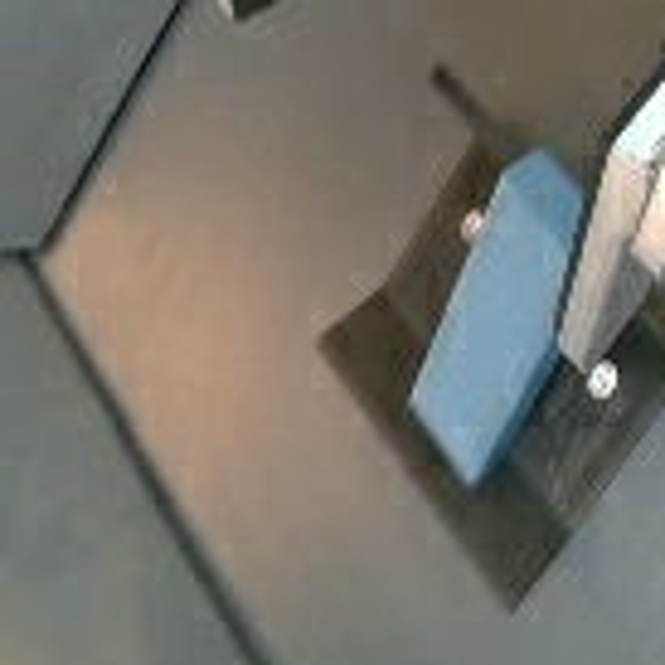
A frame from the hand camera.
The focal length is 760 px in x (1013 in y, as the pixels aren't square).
What's the camera's distance to the surface at 531,259, in millimeters? A rough figure will do. Don't use digits.
Two hundred fifty-eight millimetres.

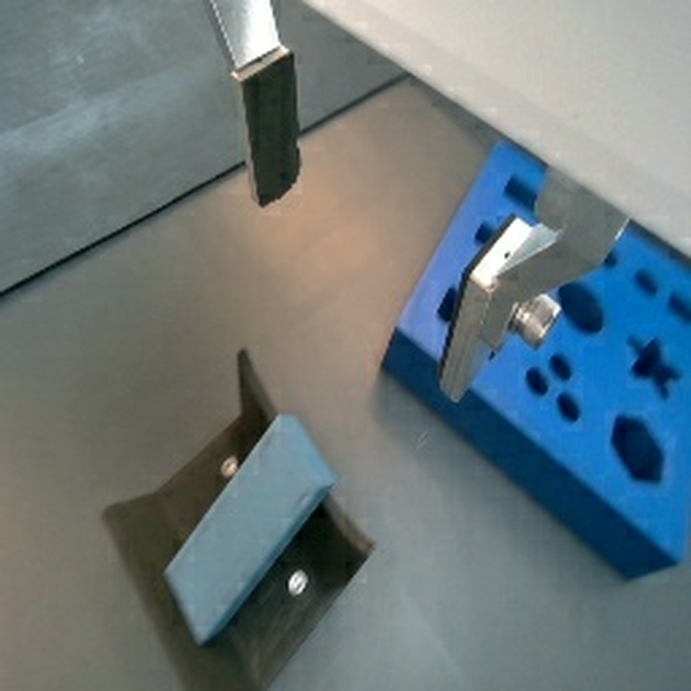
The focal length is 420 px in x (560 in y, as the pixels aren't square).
What's the camera's distance to the surface at 568,492, in millimeters? A rough figure will do. Don't use digits.
Three hundred eight millimetres.

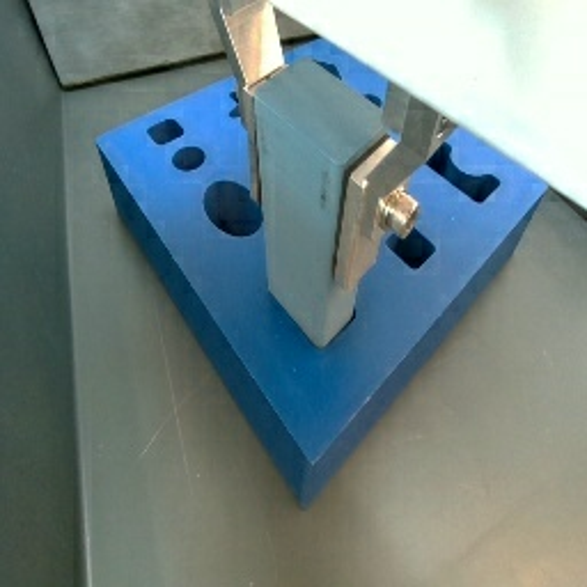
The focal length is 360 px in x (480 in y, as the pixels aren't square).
What's the camera's distance to the surface at 264,90, in millimeters? A rough figure will do. Don't use digits.
One hundred twenty millimetres.

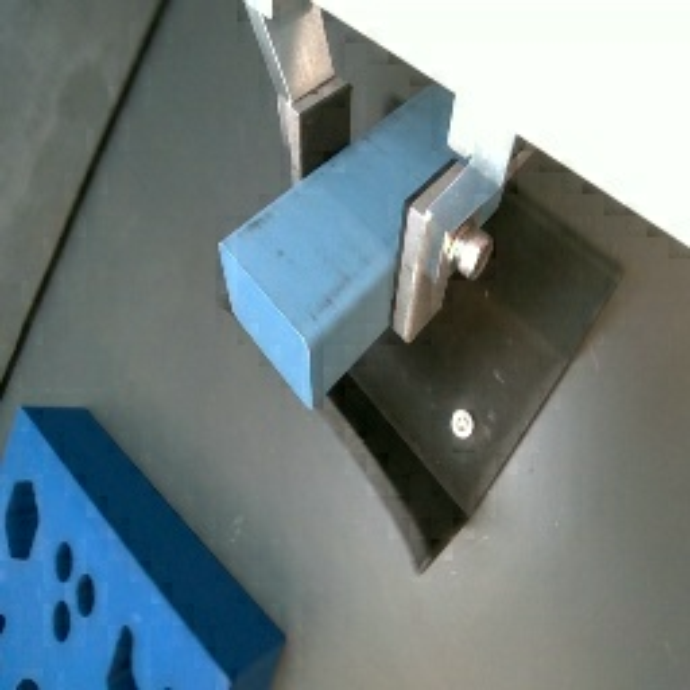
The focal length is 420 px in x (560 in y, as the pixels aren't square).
What's the camera's distance to the surface at 284,241, in millimeters? A rough figure will do. Don't use digits.
One hundred thirty-three millimetres.

